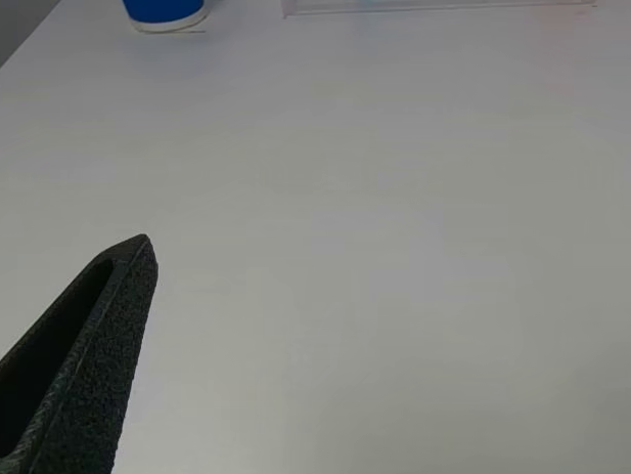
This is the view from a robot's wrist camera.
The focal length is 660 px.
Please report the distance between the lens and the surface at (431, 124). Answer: about 0.387 m
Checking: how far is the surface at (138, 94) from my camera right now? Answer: about 0.446 m
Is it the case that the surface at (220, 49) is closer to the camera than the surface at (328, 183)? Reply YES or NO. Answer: NO
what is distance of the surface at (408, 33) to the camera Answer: about 0.478 m
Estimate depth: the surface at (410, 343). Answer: about 0.267 m
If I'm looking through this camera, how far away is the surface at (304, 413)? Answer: about 0.249 m
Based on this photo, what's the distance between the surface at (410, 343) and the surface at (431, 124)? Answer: about 0.165 m
